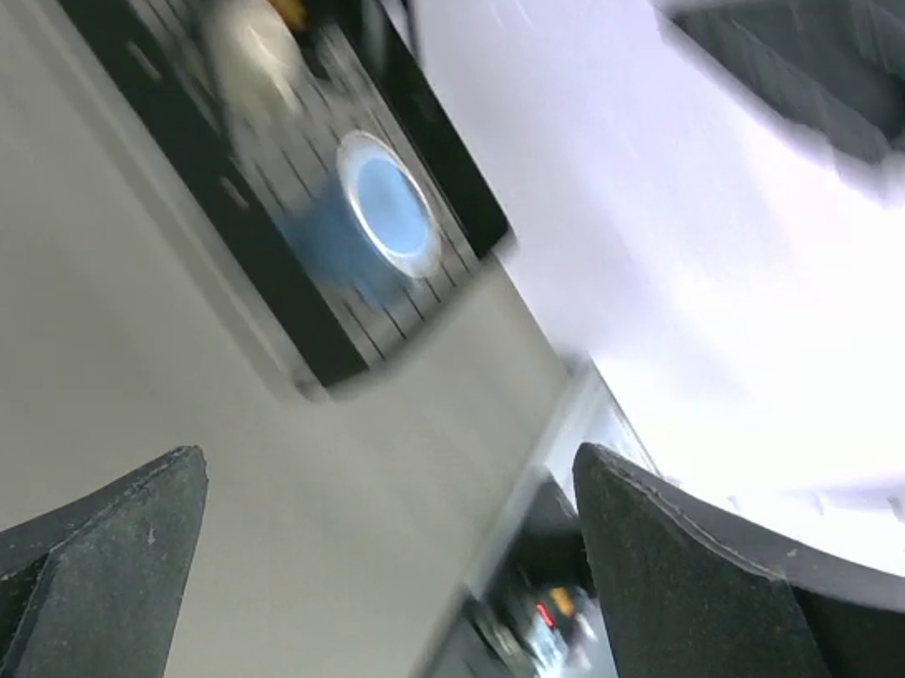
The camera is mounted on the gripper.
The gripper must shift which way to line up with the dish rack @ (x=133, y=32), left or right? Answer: Left.
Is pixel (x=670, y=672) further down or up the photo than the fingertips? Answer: Down.
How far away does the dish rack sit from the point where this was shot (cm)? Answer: ~40.0 centimeters.
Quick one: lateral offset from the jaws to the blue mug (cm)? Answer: 1.5 centimeters left.
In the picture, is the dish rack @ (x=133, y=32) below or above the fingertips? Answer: Above.
